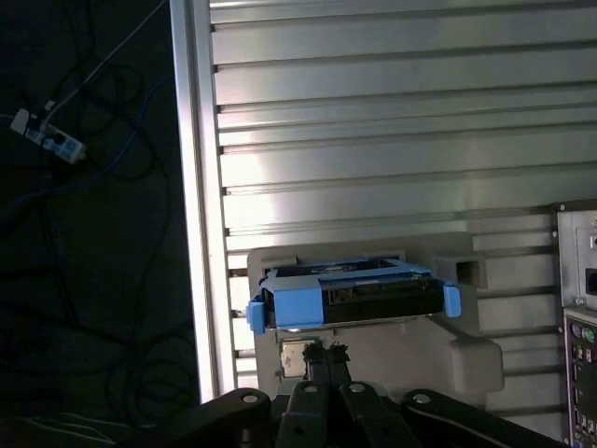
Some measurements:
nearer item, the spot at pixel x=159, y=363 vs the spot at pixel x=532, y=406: spot at pixel x=532, y=406
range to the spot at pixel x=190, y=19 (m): 0.356
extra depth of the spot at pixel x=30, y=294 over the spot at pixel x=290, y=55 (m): 0.787
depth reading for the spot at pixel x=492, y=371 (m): 0.214
